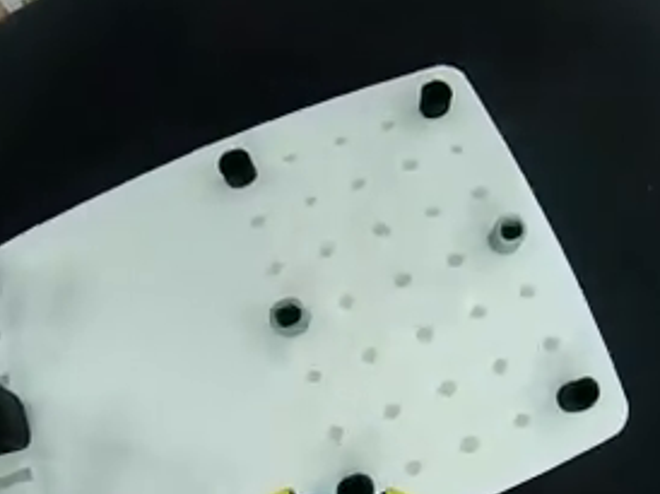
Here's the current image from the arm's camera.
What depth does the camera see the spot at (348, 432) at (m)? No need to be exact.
around 0.16 m
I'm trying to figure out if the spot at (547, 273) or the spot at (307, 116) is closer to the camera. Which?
the spot at (547, 273)
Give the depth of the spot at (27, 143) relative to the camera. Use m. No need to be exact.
around 0.22 m
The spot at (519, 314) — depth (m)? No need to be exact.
around 0.17 m
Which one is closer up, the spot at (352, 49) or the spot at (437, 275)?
the spot at (437, 275)
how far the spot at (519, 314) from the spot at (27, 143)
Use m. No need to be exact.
around 0.24 m
